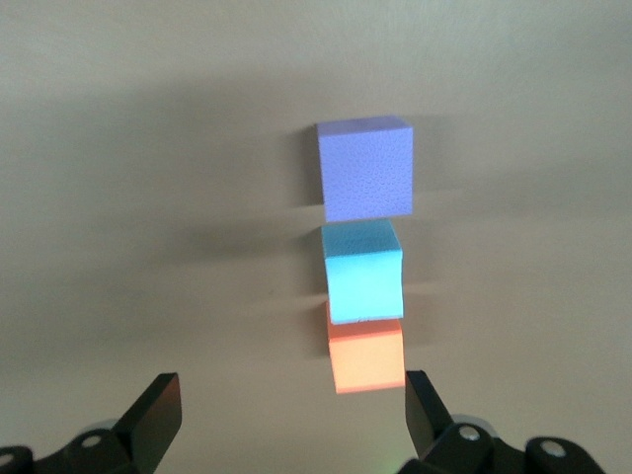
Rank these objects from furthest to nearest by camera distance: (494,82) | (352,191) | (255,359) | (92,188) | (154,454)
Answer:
(255,359) > (92,188) > (494,82) > (352,191) > (154,454)

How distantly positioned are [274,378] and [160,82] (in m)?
0.304

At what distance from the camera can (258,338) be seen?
38.4 cm

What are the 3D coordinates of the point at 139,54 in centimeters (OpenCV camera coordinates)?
(-12.8, -13.1, 27.0)

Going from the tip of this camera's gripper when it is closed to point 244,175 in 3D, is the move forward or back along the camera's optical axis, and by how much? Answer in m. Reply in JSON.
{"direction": "forward", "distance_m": 0.147}

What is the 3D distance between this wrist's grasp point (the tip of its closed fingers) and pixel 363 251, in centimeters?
14.0

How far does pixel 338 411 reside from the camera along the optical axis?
43.5cm

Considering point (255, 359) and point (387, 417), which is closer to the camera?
point (255, 359)

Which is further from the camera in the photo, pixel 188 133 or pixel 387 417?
pixel 387 417

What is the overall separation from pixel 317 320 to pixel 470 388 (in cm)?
19.7

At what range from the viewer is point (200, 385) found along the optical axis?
41.1cm

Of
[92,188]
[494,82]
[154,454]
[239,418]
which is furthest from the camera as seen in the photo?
[239,418]

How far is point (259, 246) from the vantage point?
33.9 centimetres

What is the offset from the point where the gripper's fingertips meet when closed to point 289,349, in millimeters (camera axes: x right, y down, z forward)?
(-19, 54, 228)

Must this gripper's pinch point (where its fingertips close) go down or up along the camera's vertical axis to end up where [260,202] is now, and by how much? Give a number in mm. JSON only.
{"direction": "up", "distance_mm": 90}

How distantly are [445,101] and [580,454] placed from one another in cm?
25.3

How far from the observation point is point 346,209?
10.29 inches

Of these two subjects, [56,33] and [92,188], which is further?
[92,188]

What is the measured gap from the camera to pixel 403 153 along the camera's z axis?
245 mm

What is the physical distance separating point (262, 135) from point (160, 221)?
0.117 metres

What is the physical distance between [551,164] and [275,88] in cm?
23.1

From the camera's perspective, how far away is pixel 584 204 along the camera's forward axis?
328mm

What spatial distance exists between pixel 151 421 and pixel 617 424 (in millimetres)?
553

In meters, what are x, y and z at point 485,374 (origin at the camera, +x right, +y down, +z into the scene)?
(0.182, 0.149, 0.414)

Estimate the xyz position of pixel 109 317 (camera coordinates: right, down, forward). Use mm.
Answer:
(-204, 77, 370)

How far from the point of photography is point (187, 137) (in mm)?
296

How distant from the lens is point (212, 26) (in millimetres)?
264
